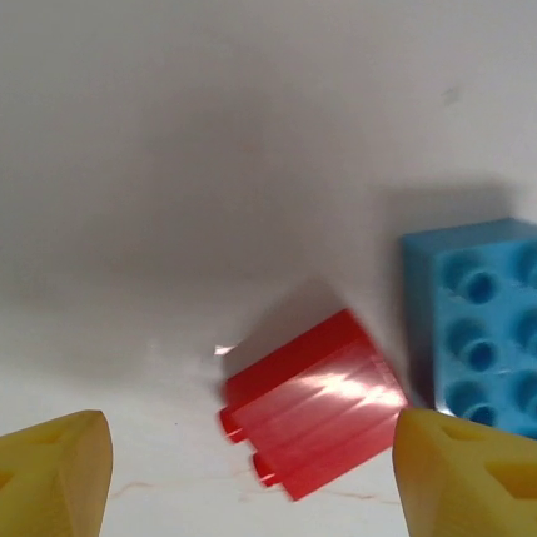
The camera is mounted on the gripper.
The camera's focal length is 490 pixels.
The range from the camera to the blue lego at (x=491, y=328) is 111 millimetres.
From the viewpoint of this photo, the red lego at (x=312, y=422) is 119 millimetres away.
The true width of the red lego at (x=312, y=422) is 38 millimetres.
